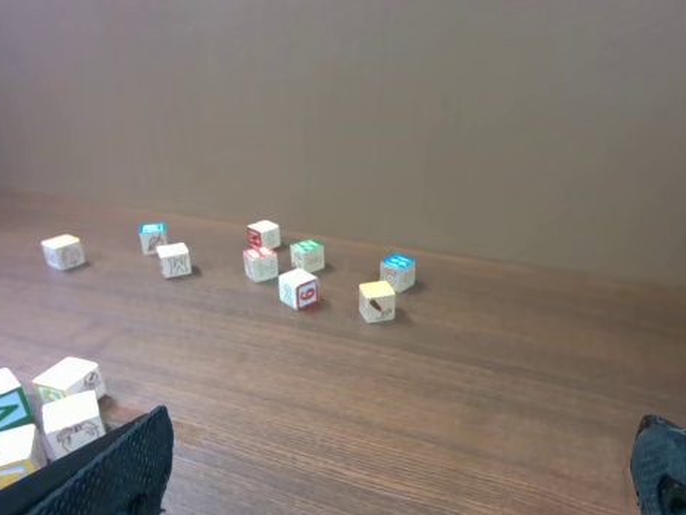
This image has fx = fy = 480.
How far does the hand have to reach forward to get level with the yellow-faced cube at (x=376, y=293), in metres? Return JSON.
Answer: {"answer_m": 0.348}
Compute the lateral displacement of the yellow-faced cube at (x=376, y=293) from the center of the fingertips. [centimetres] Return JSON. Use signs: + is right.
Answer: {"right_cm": -3.0}
